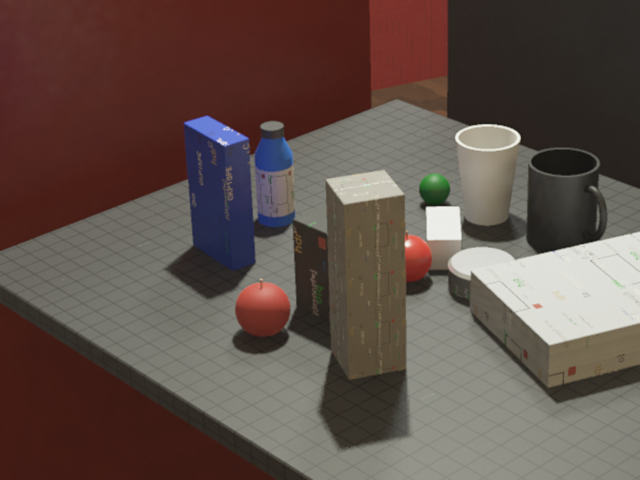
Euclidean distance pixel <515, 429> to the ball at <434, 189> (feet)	2
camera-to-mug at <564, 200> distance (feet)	7
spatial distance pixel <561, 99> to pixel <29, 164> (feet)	3
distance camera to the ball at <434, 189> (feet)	7
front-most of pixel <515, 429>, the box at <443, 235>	pixel <515, 429>
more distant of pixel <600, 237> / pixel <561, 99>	pixel <561, 99>
